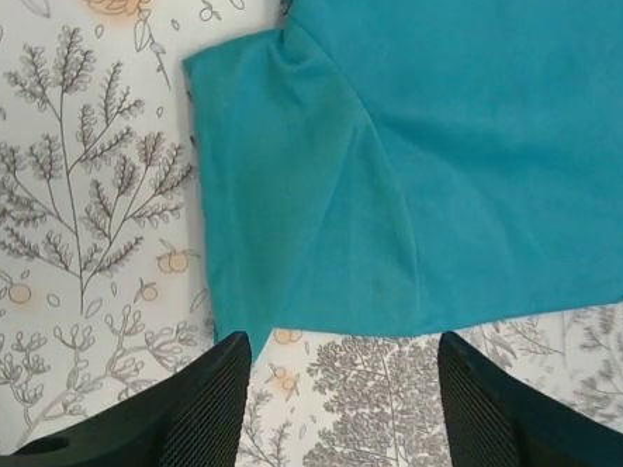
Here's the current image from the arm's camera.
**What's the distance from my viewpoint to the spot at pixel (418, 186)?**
Approximately 28.1 centimetres.

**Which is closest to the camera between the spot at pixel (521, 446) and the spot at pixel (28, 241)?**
The spot at pixel (521, 446) is nearer the lens.

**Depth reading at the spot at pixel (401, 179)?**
The depth is 27.8 centimetres.

